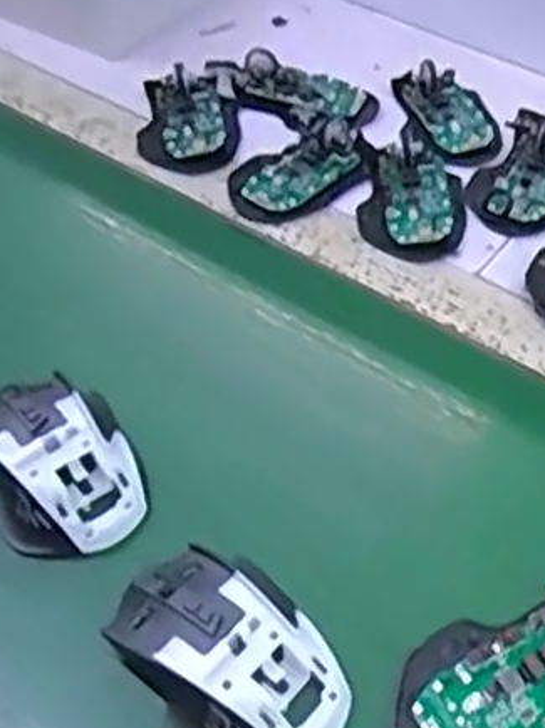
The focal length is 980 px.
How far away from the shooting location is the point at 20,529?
508 millimetres

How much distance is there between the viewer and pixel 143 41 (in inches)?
33.43

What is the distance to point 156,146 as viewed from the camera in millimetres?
725

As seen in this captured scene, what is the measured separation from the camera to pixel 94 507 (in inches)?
20.31

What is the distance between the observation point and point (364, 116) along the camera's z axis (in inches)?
29.41

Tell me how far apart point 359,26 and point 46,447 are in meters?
0.488

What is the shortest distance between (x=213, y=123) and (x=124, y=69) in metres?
0.168

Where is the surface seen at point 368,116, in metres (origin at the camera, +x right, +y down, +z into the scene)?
(0.074, -0.193, 0.749)

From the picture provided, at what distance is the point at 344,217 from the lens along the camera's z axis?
0.670 m

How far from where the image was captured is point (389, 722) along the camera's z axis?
17.32 inches

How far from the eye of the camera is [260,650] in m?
0.440

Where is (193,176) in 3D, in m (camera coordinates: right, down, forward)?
(-0.055, -0.134, 0.705)

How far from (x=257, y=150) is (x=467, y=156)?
15.5 centimetres

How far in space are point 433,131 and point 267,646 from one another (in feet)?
1.413

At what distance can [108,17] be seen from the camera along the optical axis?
827 mm

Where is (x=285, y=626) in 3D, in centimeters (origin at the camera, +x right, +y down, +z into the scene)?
(0.7, 11.6, 44.7)

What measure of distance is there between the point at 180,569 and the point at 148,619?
29 mm

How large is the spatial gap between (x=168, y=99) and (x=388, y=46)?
7.63 inches
